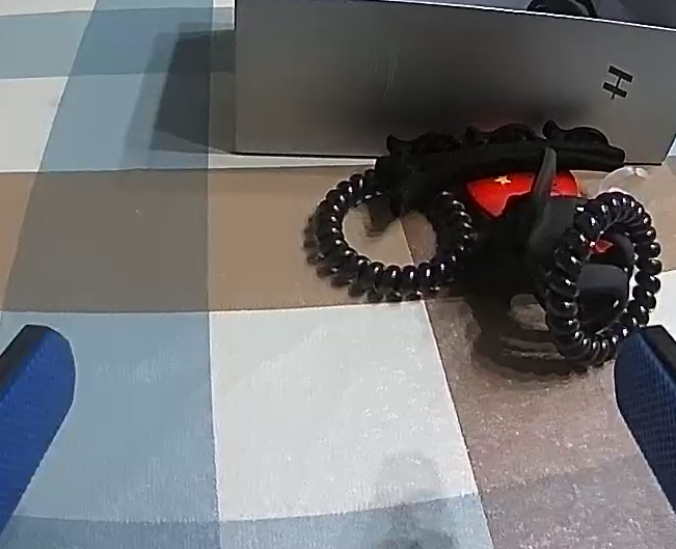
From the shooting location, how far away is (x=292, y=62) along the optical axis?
20.1 centimetres

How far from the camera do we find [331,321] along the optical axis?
0.187 metres

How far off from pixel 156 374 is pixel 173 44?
173mm

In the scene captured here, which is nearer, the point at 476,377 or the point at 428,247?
the point at 476,377

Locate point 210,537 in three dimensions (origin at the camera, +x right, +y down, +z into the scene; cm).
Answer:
(-3.0, 6.4, 14.2)

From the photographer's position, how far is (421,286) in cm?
19.3

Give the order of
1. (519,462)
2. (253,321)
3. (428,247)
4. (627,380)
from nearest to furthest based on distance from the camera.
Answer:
(627,380), (519,462), (253,321), (428,247)

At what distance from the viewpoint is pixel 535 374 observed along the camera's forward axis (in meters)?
0.180

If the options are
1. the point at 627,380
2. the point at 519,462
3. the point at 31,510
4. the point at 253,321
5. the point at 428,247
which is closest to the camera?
the point at 627,380

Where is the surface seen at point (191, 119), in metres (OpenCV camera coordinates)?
(-0.058, -0.059, 0.240)

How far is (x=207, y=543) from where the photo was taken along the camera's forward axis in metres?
0.141

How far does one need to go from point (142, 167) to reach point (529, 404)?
152mm

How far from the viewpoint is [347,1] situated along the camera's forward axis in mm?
185

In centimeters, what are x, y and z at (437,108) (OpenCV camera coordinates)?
(3.5, -5.8, 21.9)

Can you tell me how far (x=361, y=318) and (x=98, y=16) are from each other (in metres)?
0.216

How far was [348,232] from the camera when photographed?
21.0 cm

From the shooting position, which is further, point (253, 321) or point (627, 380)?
point (253, 321)

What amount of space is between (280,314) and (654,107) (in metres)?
0.165

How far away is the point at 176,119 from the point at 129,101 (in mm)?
24

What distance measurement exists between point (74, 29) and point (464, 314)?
230 millimetres

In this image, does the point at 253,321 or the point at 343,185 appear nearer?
the point at 253,321

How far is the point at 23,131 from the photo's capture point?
226 mm

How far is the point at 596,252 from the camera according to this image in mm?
179
